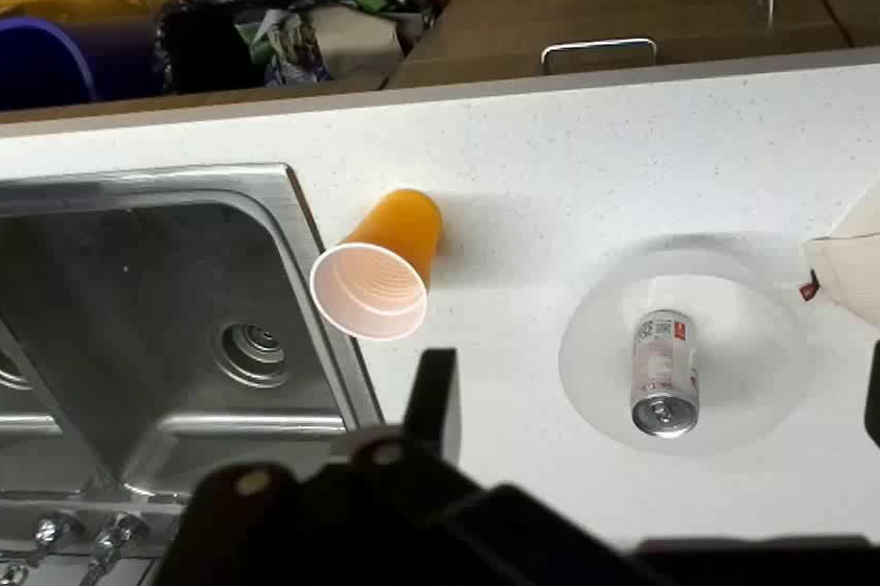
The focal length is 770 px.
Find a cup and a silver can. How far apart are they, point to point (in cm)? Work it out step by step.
Cup: pixel (372, 273), depth ~ 62.2 cm
Silver can: pixel (665, 382), depth ~ 61.8 cm
Gap in the image plane ~ 25.3 cm
Depth gap = 62.2 - 61.8 = 0.4 cm
Distance = sqrt(gap in the image plane**2 + depth gap**2) = sqrt(25.3**2 + 0.4**2) = 25.3 cm
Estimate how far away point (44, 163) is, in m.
0.714
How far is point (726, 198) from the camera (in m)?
0.621
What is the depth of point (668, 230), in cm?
64.7
